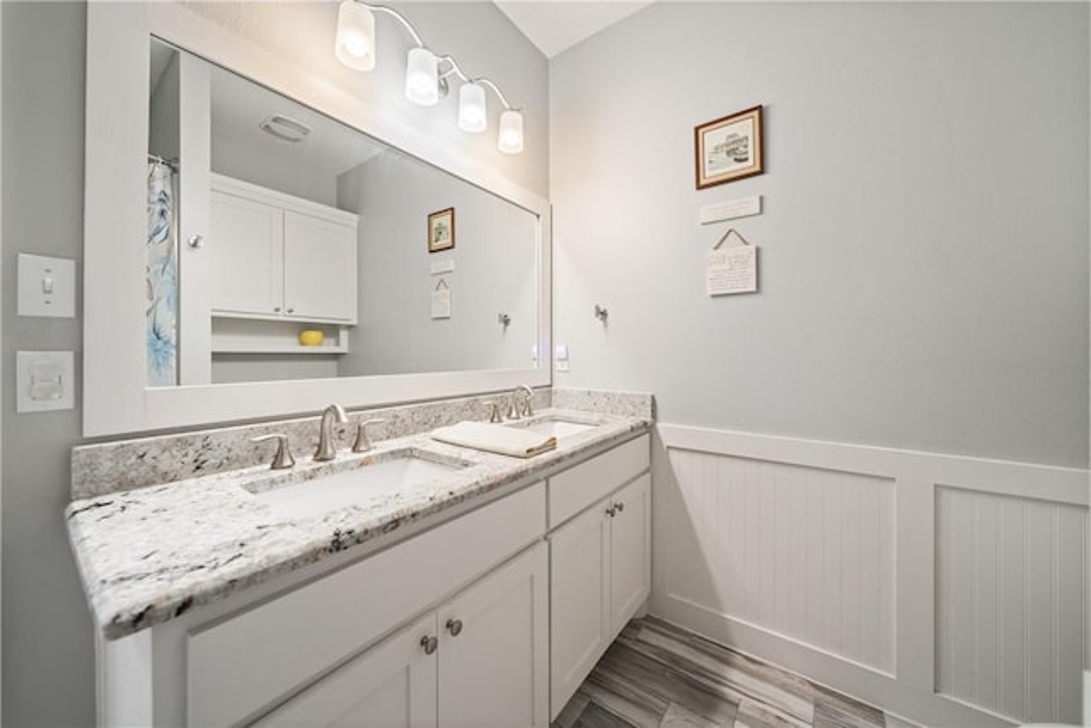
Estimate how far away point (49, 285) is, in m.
0.753
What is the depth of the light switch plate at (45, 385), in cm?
75.2
